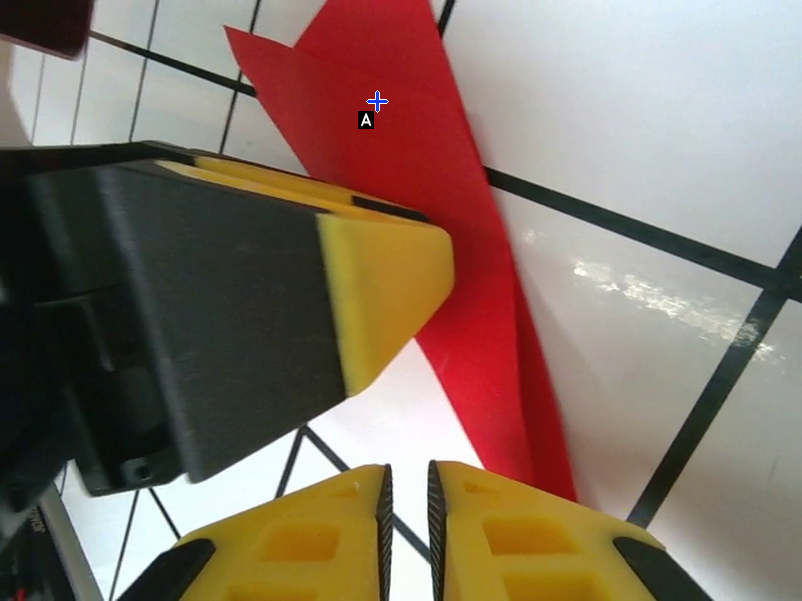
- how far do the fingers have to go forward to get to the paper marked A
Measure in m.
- 0.091 meters
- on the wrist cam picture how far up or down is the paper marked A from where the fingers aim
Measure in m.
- 0.061 meters up
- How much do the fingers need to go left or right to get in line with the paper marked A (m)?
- 0.009 meters to the left
